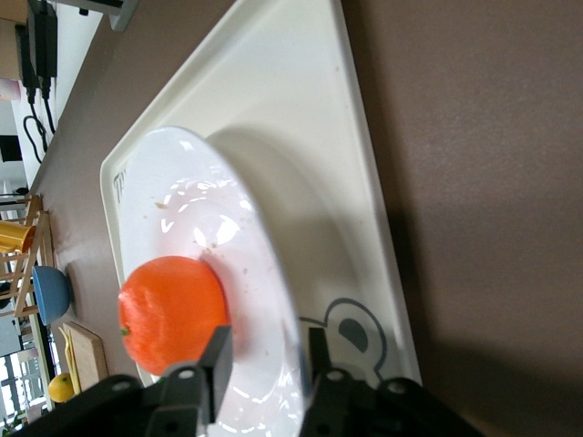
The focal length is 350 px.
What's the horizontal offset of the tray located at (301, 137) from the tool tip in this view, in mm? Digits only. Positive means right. +15
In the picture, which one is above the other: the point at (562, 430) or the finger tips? the finger tips
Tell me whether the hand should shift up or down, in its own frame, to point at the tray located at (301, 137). up
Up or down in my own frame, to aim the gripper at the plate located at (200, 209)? up
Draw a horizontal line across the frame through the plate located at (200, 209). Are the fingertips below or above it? below
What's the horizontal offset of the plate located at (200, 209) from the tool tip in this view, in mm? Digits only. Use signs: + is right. -51
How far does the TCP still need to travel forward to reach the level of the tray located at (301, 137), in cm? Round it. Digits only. 2
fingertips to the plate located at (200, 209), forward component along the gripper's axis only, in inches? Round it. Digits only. 3
